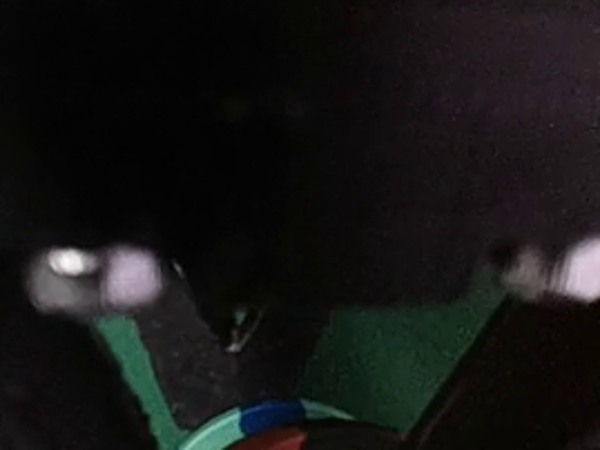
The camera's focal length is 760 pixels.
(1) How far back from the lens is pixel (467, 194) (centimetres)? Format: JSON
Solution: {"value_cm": 3.6}
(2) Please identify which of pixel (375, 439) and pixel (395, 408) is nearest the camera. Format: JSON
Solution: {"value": "pixel (375, 439)"}
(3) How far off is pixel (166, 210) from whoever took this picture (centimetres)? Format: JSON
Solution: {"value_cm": 3.5}
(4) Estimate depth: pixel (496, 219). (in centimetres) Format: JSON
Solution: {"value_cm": 3.7}
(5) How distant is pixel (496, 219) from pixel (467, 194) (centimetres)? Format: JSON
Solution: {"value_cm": 0.2}
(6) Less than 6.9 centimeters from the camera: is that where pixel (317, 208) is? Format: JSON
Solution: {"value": true}
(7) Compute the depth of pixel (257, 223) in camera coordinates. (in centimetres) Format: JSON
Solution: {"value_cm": 3.6}
